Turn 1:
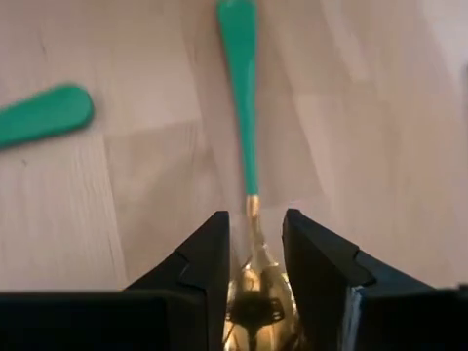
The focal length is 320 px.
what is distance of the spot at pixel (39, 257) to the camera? 12.9 cm.
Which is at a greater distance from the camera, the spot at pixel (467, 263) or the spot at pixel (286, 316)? The spot at pixel (467, 263).
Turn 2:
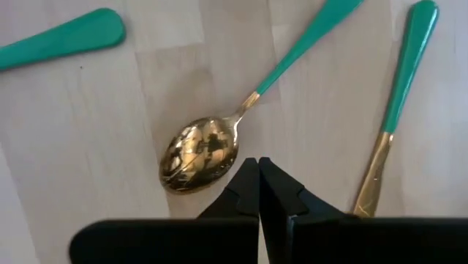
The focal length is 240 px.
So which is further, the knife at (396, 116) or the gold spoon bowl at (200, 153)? The knife.
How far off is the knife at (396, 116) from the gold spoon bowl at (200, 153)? 15.8 cm.
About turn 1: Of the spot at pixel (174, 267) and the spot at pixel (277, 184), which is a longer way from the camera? The spot at pixel (277, 184).
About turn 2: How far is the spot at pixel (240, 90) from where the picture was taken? 17.1 cm.
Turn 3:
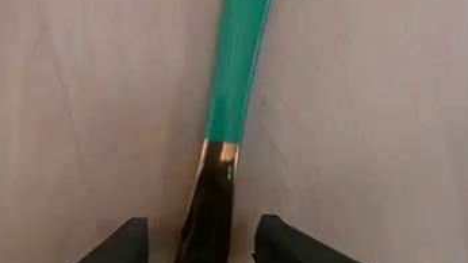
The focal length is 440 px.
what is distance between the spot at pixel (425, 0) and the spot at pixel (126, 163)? 9.3 cm.
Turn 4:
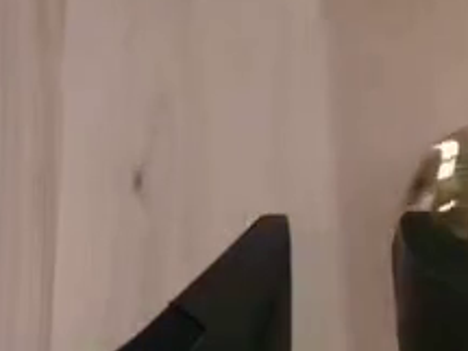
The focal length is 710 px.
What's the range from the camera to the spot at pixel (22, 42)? 26.1 cm.
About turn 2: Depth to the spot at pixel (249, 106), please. 17.3 cm.
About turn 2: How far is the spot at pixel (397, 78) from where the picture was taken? 18.8 cm.
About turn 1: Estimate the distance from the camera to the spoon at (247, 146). 15.3 cm.
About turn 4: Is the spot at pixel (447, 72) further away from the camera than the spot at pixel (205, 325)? Yes.
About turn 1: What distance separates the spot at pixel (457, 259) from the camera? 15.4 cm.
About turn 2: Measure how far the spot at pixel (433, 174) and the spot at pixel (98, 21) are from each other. 28.5 cm.
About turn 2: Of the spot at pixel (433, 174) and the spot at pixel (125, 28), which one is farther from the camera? The spot at pixel (433, 174).
